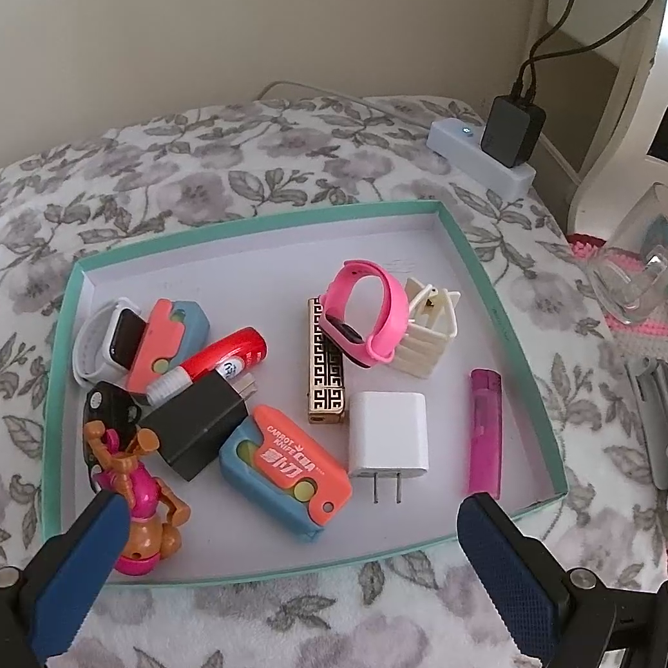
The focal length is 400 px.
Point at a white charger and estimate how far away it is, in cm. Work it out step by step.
Position in the image: (385, 422)
Opposite edges: (349, 447), (428, 447)
Span in the image = 428 − 349 = 79 px
Physical span ≈ 4.2 cm
Distance = focal length × physical span / span in the image = 400 × 4.2 / 79 = 21.3 cm
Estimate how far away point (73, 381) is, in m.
0.250
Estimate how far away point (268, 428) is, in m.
0.211
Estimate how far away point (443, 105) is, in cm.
41.0
